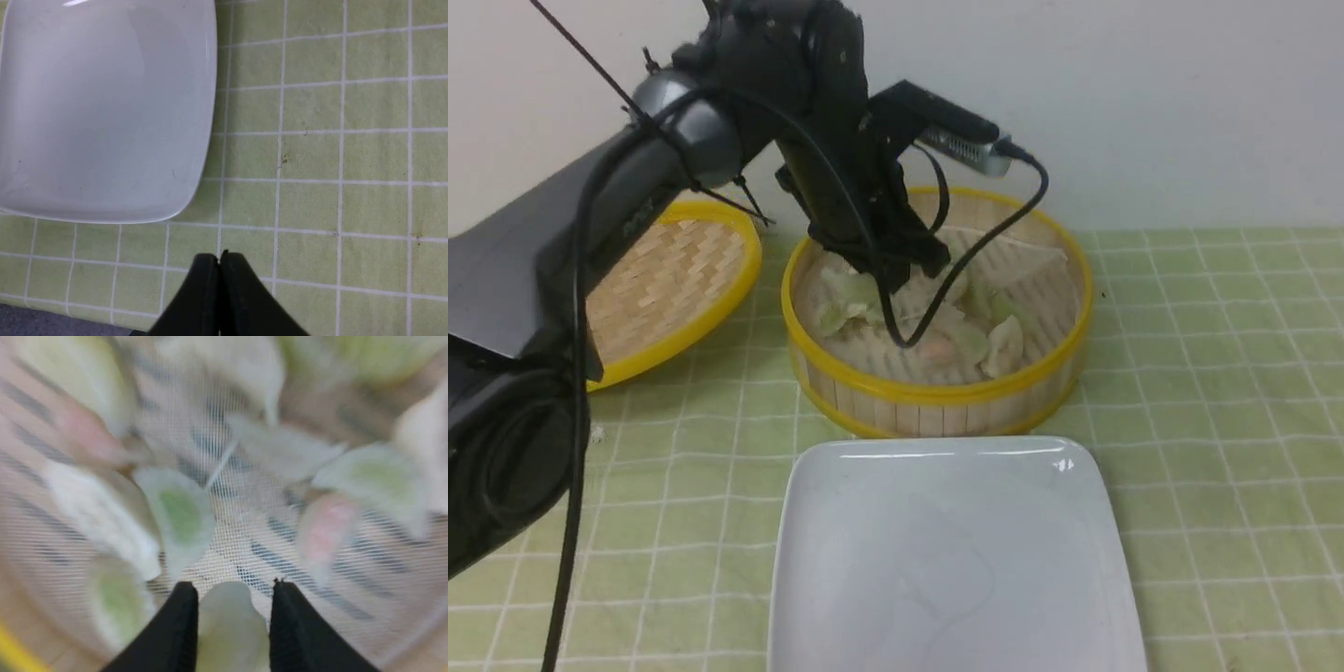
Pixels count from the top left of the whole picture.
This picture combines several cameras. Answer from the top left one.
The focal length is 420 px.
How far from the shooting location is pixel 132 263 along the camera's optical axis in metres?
0.373

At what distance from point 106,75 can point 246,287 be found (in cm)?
35.4

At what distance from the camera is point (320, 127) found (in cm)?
34.0

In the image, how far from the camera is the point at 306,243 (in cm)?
33.1

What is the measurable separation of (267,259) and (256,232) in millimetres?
23

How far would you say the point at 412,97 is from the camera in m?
0.323

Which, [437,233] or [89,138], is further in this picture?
[89,138]

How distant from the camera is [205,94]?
0.358 meters

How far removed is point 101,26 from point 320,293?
0.317m

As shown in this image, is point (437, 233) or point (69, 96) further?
point (69, 96)

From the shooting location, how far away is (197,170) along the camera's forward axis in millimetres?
342

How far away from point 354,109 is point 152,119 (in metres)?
0.173

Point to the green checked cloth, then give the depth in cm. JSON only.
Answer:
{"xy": [307, 201], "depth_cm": 33.5}

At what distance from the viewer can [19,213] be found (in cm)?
38.9

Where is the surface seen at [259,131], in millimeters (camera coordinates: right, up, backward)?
(30, 31, -355)

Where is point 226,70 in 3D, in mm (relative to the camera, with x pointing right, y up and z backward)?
(2, 85, -372)

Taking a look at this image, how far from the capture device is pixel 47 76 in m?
0.428
